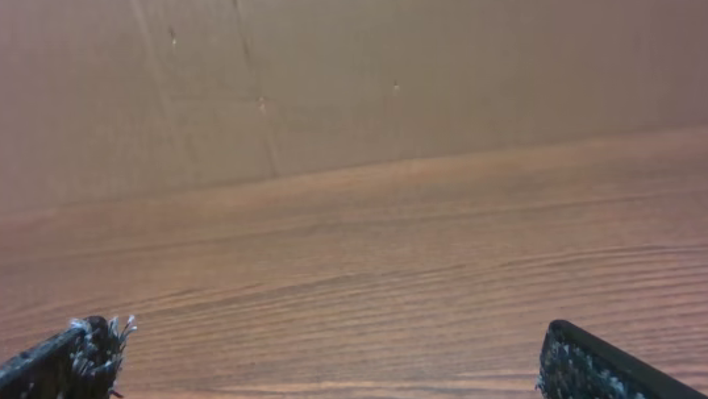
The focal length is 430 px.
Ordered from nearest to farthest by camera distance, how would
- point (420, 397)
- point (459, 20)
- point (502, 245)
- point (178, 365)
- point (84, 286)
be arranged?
point (420, 397) → point (178, 365) → point (502, 245) → point (84, 286) → point (459, 20)

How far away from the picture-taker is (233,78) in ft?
1.933

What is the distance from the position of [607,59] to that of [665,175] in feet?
0.569

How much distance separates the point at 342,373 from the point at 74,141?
583mm

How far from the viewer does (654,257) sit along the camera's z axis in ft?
1.225

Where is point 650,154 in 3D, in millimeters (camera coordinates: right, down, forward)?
(364, -55, 534)

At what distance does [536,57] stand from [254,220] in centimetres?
42.4

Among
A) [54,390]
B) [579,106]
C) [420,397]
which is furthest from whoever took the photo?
[579,106]

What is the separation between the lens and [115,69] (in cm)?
58.9

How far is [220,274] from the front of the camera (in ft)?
1.471

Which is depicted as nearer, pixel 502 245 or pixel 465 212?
pixel 502 245

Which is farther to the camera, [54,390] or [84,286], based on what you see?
[84,286]

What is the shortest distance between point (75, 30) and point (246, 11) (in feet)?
0.811

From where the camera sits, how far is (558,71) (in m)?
0.570

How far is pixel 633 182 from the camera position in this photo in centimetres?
48.2

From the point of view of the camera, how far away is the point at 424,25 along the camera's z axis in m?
0.549

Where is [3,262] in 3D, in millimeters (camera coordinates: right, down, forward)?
(-466, 84, 545)

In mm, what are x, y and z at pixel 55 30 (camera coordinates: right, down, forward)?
(-418, -236, 566)

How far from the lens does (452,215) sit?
0.482 m

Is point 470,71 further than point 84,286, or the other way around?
point 470,71

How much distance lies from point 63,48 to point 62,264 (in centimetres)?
30.6

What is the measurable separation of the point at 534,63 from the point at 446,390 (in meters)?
0.448

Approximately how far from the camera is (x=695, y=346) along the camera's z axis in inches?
11.56
